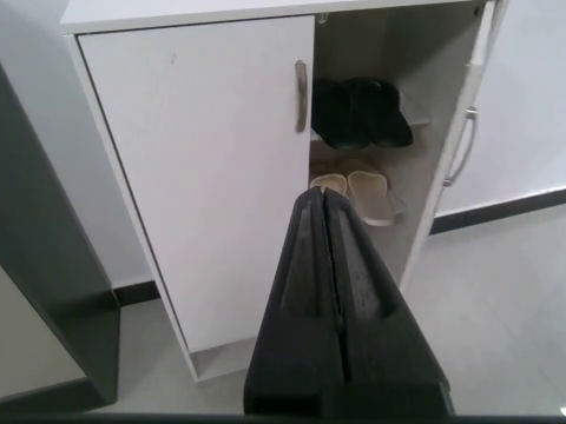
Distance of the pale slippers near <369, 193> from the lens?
Estimated at 31 in.
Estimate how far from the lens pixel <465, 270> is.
About 44 in.
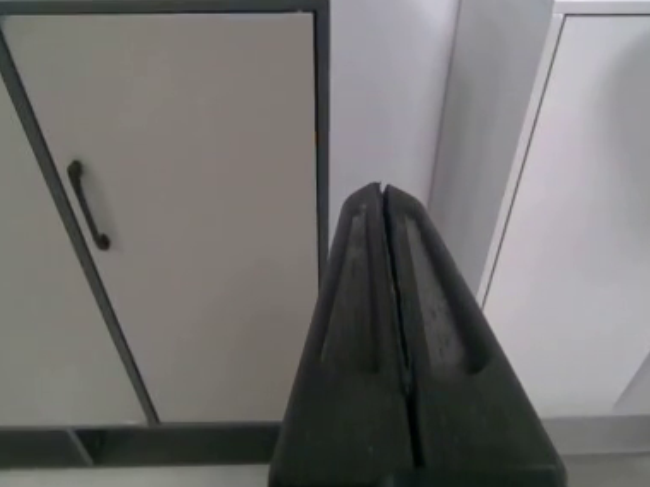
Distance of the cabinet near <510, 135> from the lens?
Estimated at 21 in.
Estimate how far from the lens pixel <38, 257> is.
About 24 in.
